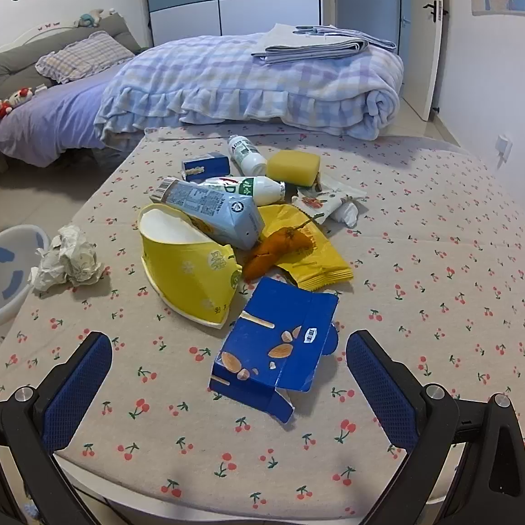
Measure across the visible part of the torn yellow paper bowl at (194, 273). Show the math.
Actual span ≈ 8.8 cm
Opposite edges: (140, 234), (231, 299)
Span in the image = √((231 - 140)² + (299 - 234)²) = 112 px
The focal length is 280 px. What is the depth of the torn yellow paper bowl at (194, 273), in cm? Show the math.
Distance = focal length × actual span / span in the image = 280 × 8.8 / 112 = 22.0 cm
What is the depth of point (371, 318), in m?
0.223
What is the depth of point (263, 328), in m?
0.204
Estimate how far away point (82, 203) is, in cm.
94.5
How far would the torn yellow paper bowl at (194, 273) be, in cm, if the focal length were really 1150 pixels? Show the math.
Distance = focal length × actual span / span in the image = 1150 × 8.8 / 112 = 90.4 cm
